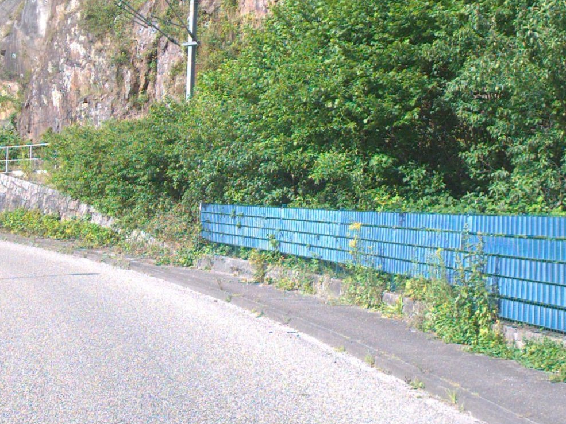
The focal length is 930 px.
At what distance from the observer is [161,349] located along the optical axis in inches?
393

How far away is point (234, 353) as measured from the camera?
9.83 metres

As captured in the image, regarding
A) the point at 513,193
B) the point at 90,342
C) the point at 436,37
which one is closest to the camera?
the point at 90,342

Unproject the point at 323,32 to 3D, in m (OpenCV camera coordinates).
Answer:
(0.77, -3.33, 18.19)

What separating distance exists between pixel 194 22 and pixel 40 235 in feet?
38.0

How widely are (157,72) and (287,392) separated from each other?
37081 millimetres

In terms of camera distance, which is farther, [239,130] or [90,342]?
[239,130]

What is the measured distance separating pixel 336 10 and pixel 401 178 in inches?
133

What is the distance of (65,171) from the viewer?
29.2 m

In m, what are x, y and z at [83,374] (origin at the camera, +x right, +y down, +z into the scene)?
(-1.86, 1.45, 8.52)

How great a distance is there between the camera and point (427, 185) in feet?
55.5

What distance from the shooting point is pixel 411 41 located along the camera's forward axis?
1654 centimetres

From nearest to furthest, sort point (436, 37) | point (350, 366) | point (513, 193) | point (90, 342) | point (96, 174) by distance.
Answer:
point (350, 366), point (90, 342), point (513, 193), point (436, 37), point (96, 174)

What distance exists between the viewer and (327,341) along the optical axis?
10669mm

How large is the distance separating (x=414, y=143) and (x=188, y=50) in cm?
2312

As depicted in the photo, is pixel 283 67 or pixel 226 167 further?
pixel 226 167

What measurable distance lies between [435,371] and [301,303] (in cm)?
551

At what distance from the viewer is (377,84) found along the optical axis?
1664 centimetres

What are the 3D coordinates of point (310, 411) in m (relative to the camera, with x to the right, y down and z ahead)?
(0.20, 1.44, 7.09)

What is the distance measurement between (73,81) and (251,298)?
3463 cm

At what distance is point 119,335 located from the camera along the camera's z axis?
36.2 feet

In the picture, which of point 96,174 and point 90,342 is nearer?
point 90,342

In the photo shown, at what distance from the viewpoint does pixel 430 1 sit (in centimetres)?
1608
